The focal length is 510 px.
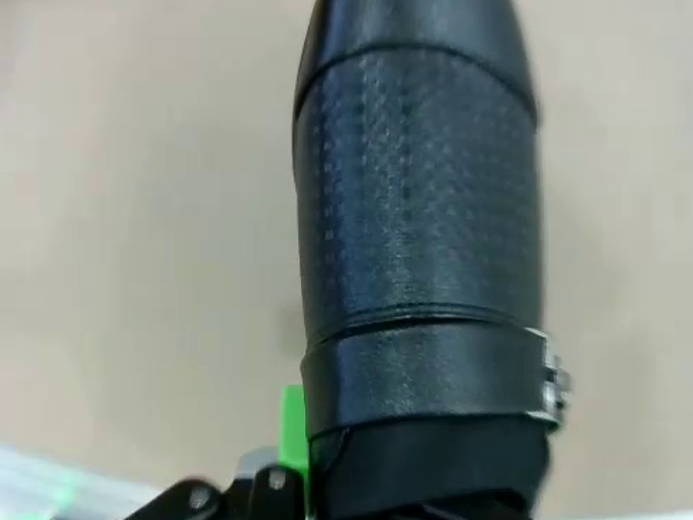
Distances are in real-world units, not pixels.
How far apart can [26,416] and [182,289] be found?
161 mm

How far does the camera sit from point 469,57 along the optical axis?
0.12 metres

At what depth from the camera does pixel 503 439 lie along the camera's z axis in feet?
0.33

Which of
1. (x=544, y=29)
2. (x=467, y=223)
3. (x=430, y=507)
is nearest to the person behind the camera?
(x=430, y=507)

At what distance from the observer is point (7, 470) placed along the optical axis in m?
0.47

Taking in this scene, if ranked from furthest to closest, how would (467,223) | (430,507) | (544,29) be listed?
(544,29), (467,223), (430,507)

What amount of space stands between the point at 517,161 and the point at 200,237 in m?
0.18

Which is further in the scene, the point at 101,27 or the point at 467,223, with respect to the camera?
the point at 101,27

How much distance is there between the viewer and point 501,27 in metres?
0.13

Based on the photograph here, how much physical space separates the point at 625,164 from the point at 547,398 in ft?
0.60

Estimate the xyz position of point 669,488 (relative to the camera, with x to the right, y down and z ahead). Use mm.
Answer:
(218, 149, 273)

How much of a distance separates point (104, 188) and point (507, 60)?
0.22 m

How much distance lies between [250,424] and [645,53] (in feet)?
0.99

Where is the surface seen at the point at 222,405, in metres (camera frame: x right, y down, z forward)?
(-0.070, 0.083, 0.280)

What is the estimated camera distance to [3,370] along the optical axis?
0.29 metres

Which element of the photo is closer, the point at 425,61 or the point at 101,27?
the point at 425,61

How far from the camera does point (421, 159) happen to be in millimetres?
116

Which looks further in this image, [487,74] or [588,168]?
[588,168]

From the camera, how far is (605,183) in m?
0.24

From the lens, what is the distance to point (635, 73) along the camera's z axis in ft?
0.76

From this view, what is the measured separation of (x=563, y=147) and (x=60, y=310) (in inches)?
11.67

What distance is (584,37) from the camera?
0.23 meters

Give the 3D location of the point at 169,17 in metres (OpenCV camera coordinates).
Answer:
(-0.092, -0.129, 0.241)
